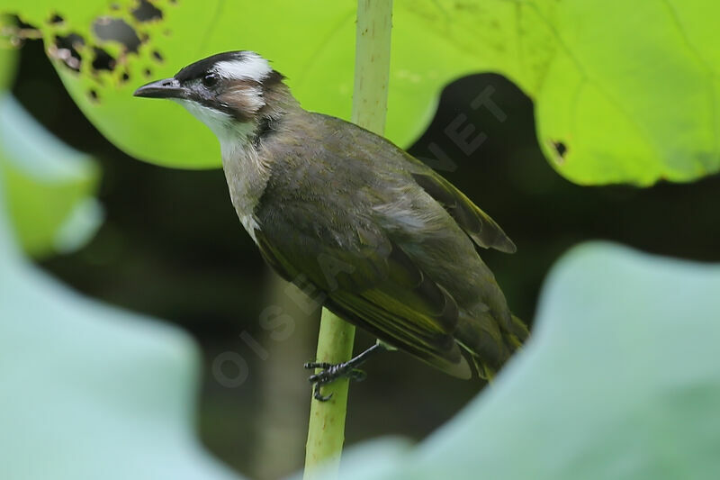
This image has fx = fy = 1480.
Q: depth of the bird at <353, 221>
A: 16.2 inches
